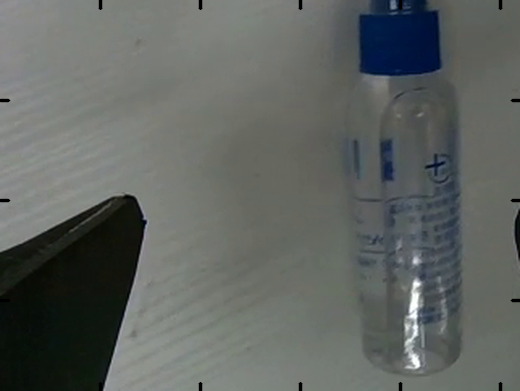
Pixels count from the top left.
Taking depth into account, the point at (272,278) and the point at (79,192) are 6.5 cm apart.
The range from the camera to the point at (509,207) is 20.9 cm.
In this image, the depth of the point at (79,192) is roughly 19.2 cm.
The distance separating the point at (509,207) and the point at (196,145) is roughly 10.6 cm.
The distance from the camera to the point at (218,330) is 21.2 cm.
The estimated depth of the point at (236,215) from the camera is 19.9 cm.
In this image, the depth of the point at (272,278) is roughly 20.8 cm.
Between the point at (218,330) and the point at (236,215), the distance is 3.9 cm.
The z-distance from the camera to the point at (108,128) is 18.6 cm.
